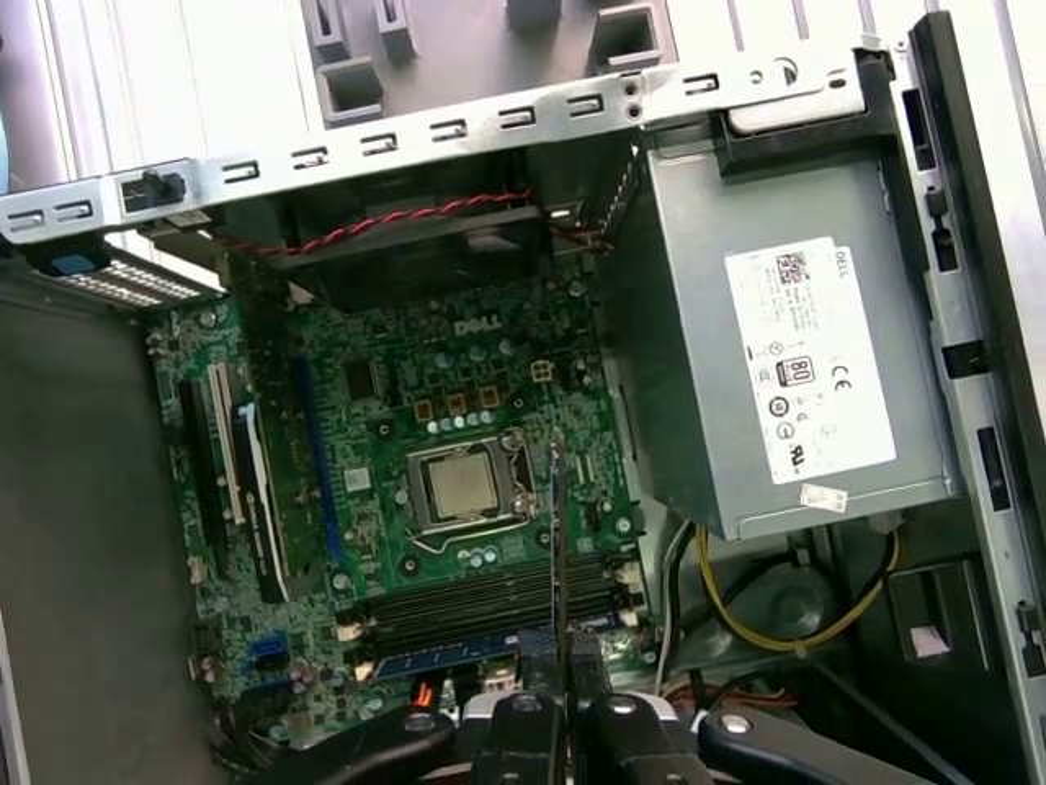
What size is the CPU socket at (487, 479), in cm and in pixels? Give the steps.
True size ≈ 6.4 cm
Opposite edges: (411, 491), (529, 474)
Size in pixels = √((529 - 411)² + (491 - 474)²) = 119 px
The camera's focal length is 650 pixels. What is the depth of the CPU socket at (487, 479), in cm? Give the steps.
Depth = focal length · true size / size in pixels = 650 · 6.4 / 119 = 35.0 cm
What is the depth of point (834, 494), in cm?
21.3
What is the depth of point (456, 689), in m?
0.333
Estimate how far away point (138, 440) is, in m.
0.334
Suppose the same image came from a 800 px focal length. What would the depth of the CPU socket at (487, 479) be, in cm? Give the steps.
Depth = focal length · true size / size in pixels = 800 · 6.4 / 119 = 43.0 cm
